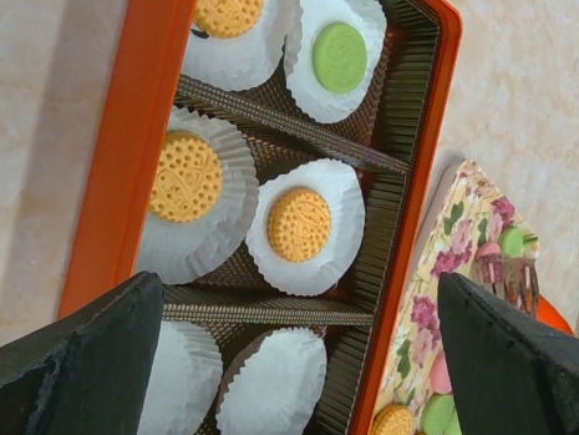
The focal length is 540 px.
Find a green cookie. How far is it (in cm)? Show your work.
Pixel: (338, 54)
Endpoints: (339, 23), (339, 94)
Apparent size = 94 - 23 = 71 px
Real size ≈ 4.5 cm
Distance = focal length * real size / apparent size = 540 * 4.5 / 71 = 34.2 cm
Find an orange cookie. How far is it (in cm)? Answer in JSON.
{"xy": [392, 424], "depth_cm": 46.1}
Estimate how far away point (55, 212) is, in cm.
25.8
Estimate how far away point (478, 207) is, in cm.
52.0
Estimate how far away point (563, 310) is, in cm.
72.7
